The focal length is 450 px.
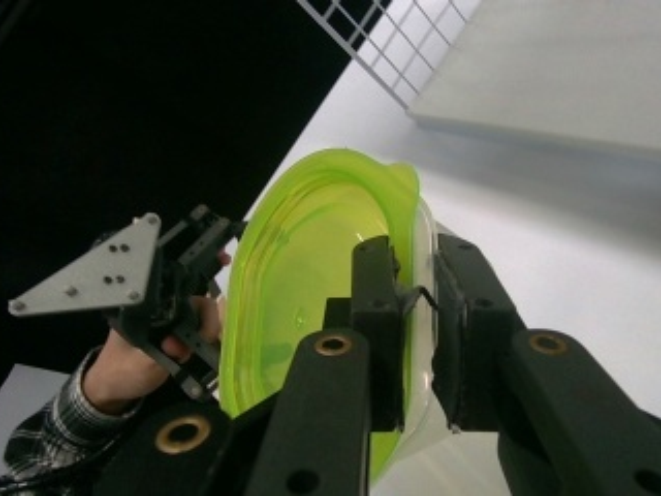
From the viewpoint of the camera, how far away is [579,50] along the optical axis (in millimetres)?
258

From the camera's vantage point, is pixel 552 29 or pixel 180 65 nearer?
pixel 552 29

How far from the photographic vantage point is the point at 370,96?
0.461 metres

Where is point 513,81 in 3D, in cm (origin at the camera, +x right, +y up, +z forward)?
(12.3, 11.2, 28.9)

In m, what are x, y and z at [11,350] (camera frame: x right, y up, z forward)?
(-0.776, -0.250, 1.171)

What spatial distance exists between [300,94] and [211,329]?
38.38 inches

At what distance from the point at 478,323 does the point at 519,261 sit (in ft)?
0.614

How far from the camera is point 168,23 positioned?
3.367 feet

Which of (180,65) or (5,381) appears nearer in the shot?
(180,65)

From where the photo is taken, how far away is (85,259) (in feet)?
0.957

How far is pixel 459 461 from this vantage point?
219mm

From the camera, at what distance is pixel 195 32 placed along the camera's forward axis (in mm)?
1055

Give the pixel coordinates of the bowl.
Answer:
(308, 269)

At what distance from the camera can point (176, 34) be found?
1.042 metres

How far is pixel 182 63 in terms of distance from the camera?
42.18 inches

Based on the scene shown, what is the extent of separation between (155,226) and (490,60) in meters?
0.260

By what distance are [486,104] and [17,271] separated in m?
1.163

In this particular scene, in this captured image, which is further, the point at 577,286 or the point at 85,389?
the point at 85,389
